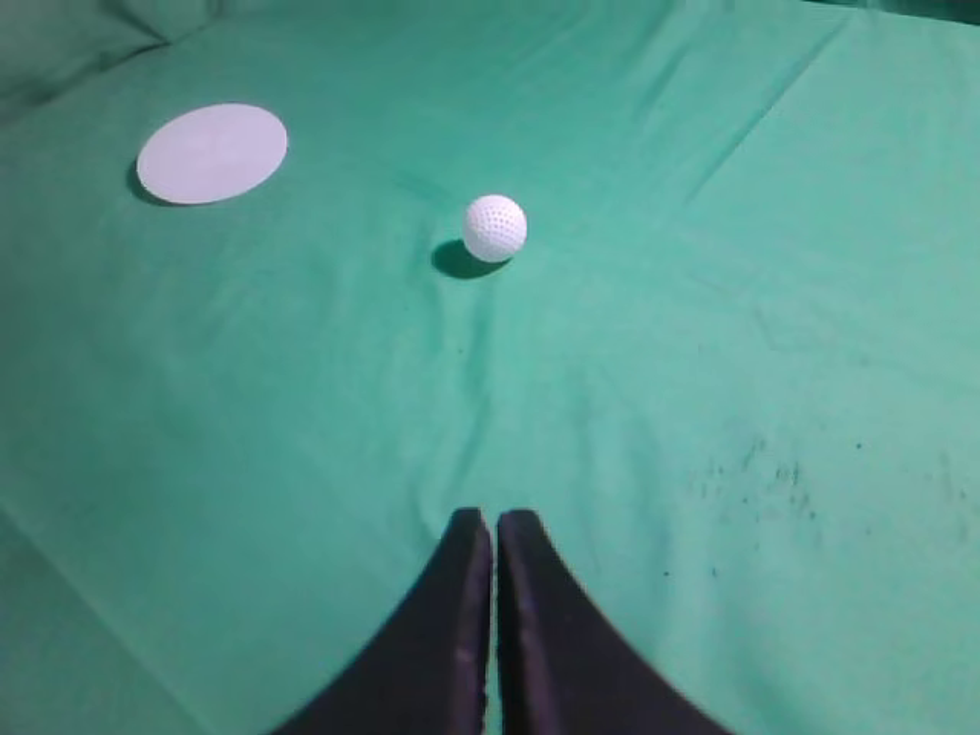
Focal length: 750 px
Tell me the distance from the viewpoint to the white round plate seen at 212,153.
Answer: 61.8 centimeters.
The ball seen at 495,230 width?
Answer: 3.7 centimeters.
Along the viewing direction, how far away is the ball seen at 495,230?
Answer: 44.7 centimeters.
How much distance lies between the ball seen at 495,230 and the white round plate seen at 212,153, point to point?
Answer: 30.0 centimeters.
